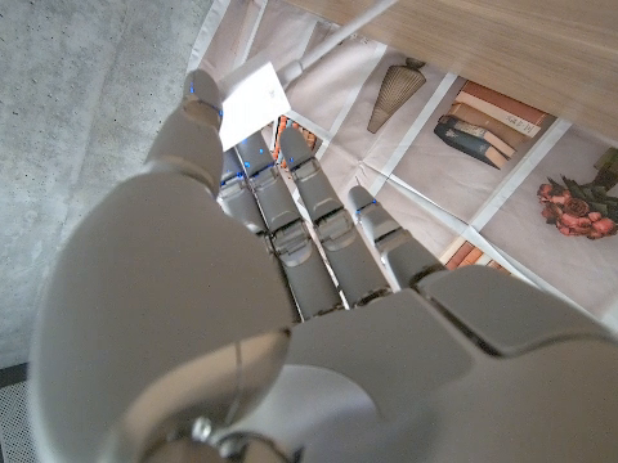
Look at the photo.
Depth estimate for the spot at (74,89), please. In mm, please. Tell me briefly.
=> Somewhere near 759 millimeters.
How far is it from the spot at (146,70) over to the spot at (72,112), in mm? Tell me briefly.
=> Estimated: 242 millimeters.
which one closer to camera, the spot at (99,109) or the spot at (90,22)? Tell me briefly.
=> Going with the spot at (90,22).
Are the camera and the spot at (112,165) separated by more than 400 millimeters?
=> yes
